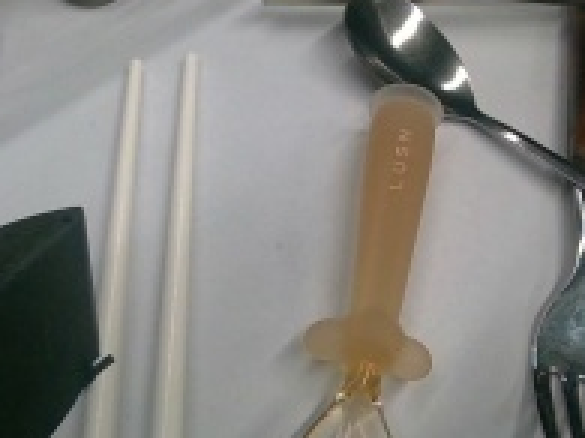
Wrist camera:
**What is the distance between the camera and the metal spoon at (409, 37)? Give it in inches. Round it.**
8 inches

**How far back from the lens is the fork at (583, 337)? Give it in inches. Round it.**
6 inches

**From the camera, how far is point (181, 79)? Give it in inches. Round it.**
8 inches

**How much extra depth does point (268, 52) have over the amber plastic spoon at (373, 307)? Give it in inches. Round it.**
3 inches

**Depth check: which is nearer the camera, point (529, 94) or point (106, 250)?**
Point (106, 250)

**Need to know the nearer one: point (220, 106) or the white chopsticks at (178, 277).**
The white chopsticks at (178, 277)

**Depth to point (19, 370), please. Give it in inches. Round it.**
3 inches

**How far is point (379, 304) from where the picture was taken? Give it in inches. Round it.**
6 inches

